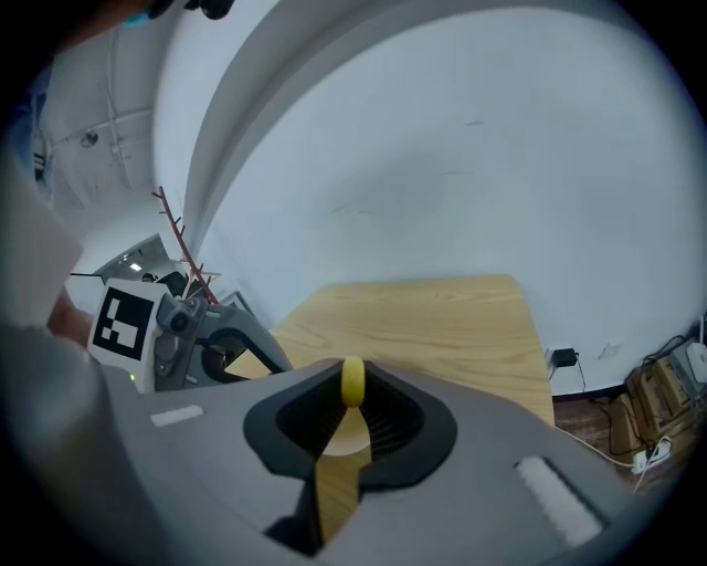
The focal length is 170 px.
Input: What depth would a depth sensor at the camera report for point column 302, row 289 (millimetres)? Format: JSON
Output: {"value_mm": 763}
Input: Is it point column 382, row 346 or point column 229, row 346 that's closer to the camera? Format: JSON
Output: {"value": "point column 229, row 346"}
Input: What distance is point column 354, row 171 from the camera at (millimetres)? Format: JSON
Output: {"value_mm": 375}
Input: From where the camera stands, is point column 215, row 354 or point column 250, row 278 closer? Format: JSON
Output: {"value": "point column 215, row 354"}
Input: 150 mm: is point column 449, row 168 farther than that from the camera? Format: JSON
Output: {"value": true}
